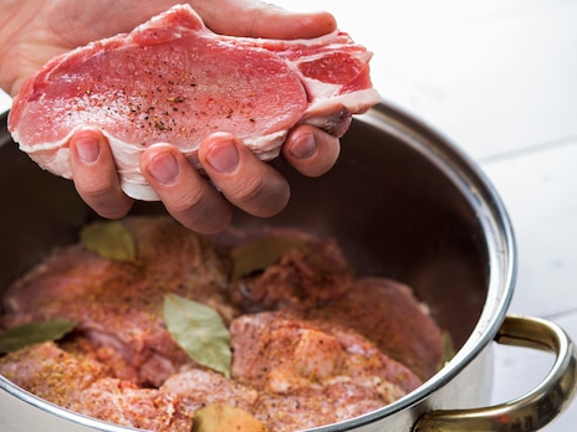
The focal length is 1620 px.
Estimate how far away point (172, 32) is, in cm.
70.1
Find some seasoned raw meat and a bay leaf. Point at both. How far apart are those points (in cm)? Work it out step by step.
Seasoned raw meat: at (188, 92), depth ≈ 69.2 cm
Bay leaf: at (29, 335), depth ≈ 74.5 cm
Difference in the image plane ≈ 13.3 cm
Depth difference = 74.5 - 69.2 = 5.3 cm
Straight-line distance = √(difference in the image plane² + depth difference²) = √(13.3² + 5.3²) = 14.3 cm
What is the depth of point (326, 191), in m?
0.821
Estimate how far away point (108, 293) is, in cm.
77.4
